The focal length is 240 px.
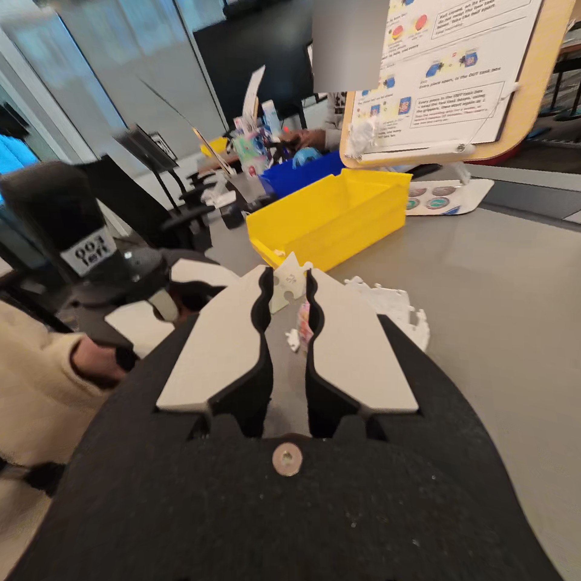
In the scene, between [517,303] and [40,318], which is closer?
[517,303]

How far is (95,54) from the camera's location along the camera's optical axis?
3.56 meters

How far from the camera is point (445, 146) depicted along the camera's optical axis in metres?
0.41

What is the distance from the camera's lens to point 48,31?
10.925ft

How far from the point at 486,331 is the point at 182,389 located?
1.115ft

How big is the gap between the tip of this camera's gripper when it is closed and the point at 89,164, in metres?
1.34

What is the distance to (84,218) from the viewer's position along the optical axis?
7.12 inches

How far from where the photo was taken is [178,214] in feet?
5.72

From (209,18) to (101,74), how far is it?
184.7cm

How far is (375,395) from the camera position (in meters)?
0.07

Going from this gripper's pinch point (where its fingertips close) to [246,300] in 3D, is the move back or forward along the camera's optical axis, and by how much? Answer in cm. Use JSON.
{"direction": "back", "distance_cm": 4.4}

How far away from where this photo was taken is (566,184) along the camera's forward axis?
1.487 ft

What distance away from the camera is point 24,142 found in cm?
329.9

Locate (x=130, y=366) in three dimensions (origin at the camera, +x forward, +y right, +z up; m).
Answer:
(0.193, -0.127, -0.060)

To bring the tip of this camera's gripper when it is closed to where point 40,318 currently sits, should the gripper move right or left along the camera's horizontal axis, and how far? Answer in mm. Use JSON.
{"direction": "left", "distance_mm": 1251}

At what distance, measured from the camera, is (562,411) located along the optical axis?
0.688ft

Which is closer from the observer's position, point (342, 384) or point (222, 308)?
point (342, 384)

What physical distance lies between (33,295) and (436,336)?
13.834 ft

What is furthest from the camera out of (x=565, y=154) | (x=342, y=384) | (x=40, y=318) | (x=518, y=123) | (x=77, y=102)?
(x=77, y=102)

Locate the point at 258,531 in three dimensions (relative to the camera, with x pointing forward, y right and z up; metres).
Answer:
(0.040, -0.005, -0.040)

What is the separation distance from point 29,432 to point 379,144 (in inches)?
26.44

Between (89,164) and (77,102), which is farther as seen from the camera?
(77,102)

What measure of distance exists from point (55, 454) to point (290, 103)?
4.06 m

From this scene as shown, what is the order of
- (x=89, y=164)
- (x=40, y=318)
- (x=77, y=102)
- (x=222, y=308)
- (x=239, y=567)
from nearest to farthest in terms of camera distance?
1. (x=239, y=567)
2. (x=222, y=308)
3. (x=89, y=164)
4. (x=40, y=318)
5. (x=77, y=102)

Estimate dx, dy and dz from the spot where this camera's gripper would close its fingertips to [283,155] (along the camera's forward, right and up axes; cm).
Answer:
(119.3, -3.7, 72.7)

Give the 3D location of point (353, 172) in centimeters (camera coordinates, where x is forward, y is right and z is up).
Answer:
(57.7, 15.0, 28.0)

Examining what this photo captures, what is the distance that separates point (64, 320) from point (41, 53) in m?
3.97
